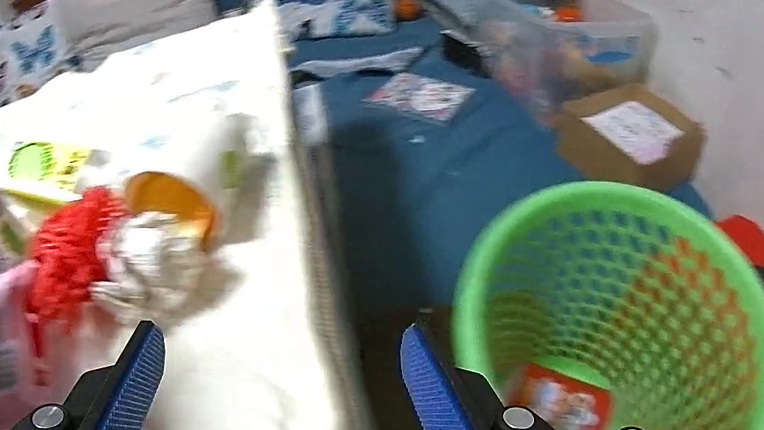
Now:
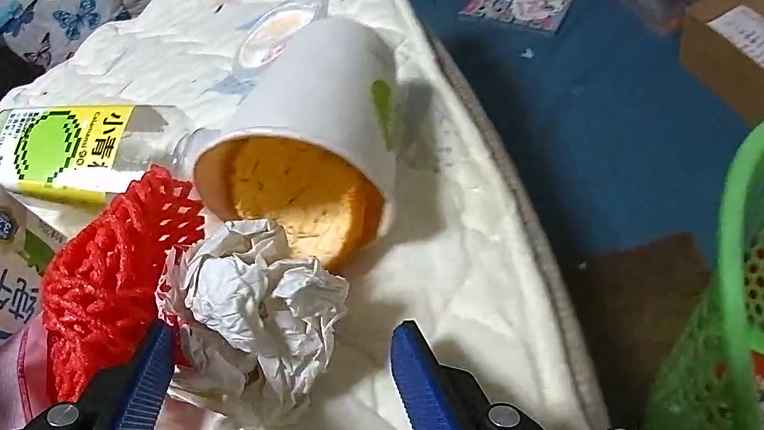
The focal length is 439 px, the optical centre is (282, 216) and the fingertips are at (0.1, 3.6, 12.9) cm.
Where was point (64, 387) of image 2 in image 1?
[40, 302]
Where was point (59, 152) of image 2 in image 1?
[38, 169]
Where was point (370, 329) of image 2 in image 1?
[210, 285]
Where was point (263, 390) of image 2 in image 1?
[155, 303]
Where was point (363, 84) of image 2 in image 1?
[217, 153]
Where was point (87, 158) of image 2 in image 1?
[57, 176]
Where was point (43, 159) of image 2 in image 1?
[27, 172]
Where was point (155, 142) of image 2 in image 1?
[99, 174]
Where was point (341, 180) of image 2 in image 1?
[200, 205]
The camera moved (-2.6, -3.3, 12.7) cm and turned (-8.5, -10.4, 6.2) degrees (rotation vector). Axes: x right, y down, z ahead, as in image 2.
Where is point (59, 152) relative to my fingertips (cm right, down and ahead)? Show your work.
In image 1: (38, 169)
Lens distortion: too large to triangulate
Depth ≈ 20.0 cm
Right of the camera ≈ -11.3 cm
Down from the camera ≈ -3.3 cm
From the fingertips = (right, down, depth) − fingertips = (-11.3, -3.3, 20.0) − (0.1, 3.6, 12.9) = (-11.4, -6.9, 7.1) cm
Between the fingers? no
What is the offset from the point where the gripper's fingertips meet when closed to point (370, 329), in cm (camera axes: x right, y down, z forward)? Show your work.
In image 1: (210, 285)
Lens distortion: small
Corrected for the turn = (210, 285) rotated by (8.5, 10.4, -6.2) degrees = (295, 222)
Disparity in y = 222 − 329 = -107 px
Pixels from centre = 222 − 216 = 6 px
Depth = (focal length × move down − pixels from centre × move ahead) ÷ disparity = (439 × (-3.3) − 6 × 12.7) ÷ (-107) = (-1448.7 − 76.2) ÷ (-107) = -1524.9 ÷ (-107) = 14.3 cm
Right of the camera ≈ 3.0 cm
Down from the camera ≈ 3.8 cm
From the fingertips = (right, down, depth) − fingertips = (3.0, 3.8, 14.3) − (0.1, 3.6, 12.9) = (2.9, 0.2, 1.4) cm
Between the fingers? maybe
